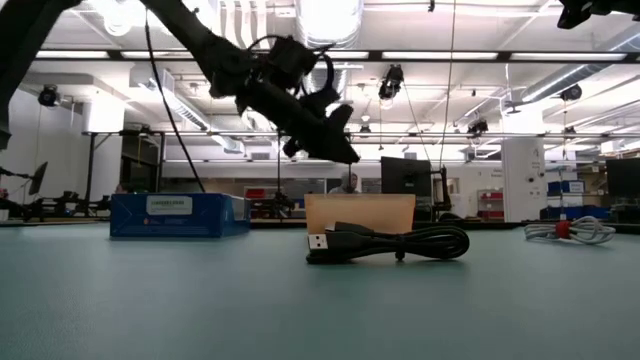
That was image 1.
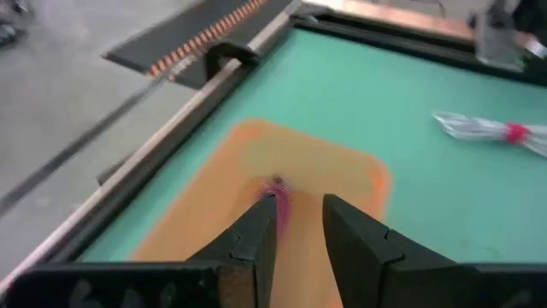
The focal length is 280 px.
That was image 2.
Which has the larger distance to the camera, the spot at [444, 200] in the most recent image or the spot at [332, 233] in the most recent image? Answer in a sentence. The spot at [444, 200] in the most recent image is more distant.
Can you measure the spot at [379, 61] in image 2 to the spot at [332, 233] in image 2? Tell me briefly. 37.4 centimeters or so.
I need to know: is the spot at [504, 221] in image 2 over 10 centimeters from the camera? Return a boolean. true
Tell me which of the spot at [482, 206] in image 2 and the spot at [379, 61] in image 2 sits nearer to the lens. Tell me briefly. Should be the spot at [482, 206] in image 2.
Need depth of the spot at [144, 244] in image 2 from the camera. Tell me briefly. Somewhere near 22.2 centimeters.
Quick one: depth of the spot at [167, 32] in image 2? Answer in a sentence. The depth is 209.6 centimeters.
